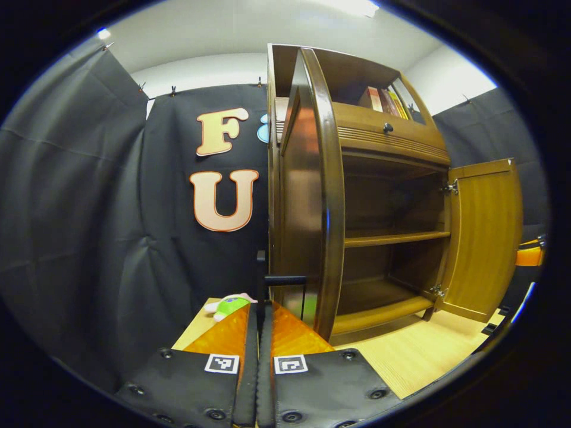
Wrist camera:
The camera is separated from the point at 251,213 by 0.92m.
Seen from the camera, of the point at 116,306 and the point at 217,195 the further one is the point at 217,195.
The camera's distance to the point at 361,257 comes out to 0.84m.
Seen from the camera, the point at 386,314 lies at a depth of 0.50m.
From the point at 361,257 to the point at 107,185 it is 1.24m.
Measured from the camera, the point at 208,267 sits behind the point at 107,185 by 0.39m.
